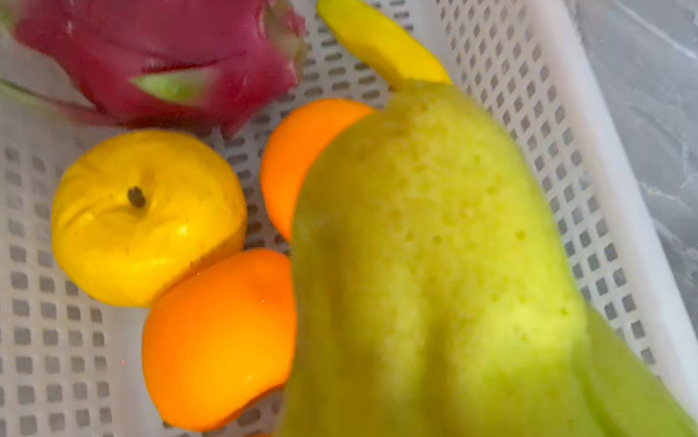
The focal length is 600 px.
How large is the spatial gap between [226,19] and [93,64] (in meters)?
0.057

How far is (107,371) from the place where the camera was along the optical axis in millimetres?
313

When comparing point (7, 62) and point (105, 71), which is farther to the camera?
point (7, 62)

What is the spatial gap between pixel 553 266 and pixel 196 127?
0.858ft

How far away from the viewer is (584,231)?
0.839 ft

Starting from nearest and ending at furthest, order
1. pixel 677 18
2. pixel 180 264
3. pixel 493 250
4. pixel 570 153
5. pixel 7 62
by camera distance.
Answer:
pixel 493 250 → pixel 570 153 → pixel 180 264 → pixel 7 62 → pixel 677 18

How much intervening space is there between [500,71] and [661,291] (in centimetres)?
13.6

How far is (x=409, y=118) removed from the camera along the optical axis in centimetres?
7.7

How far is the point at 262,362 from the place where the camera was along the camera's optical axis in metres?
0.262

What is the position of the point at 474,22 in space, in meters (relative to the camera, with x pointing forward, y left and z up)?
(0.316, -0.069, 0.102)

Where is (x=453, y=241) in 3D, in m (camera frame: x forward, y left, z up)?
(0.068, -0.012, -0.002)

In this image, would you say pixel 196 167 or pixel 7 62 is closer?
pixel 196 167

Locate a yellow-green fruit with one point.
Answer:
[469,369]

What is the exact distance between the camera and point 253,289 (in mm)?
267

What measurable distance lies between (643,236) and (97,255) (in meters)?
0.220

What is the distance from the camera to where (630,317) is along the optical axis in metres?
0.233

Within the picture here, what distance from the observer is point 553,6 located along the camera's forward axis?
0.255m

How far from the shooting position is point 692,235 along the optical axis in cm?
33.0
